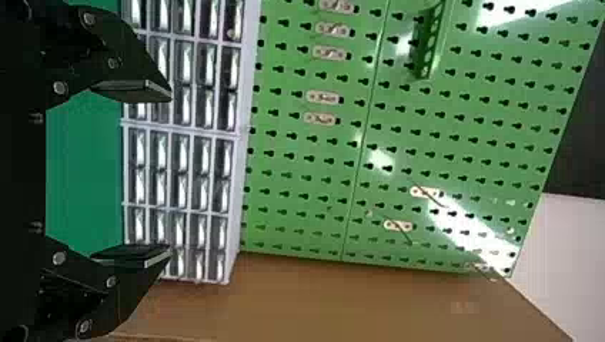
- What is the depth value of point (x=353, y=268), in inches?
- 35.3in
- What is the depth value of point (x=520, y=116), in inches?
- 30.5in
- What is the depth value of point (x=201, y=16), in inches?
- 22.0in
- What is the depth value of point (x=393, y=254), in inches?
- 34.5in
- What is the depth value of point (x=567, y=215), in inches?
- 38.7in
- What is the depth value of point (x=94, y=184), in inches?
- 21.6in
